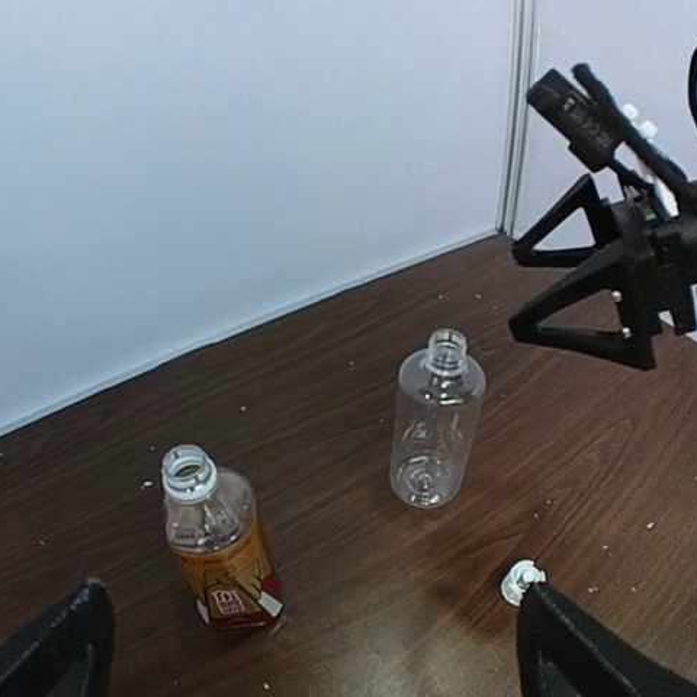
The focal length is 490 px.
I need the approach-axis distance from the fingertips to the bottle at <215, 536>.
The bottle at <215, 536> is 0.137 m ahead.
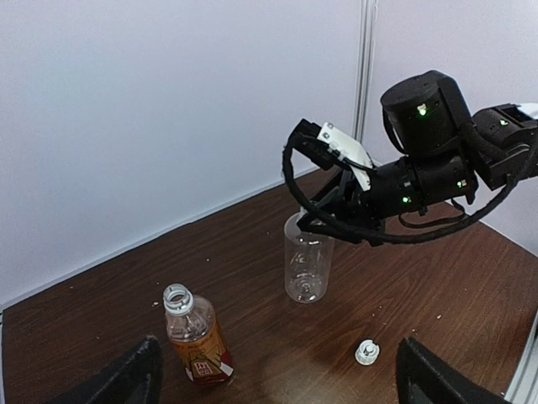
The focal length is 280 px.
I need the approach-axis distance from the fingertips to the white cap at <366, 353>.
The white cap at <366, 353> is 0.184 m ahead.
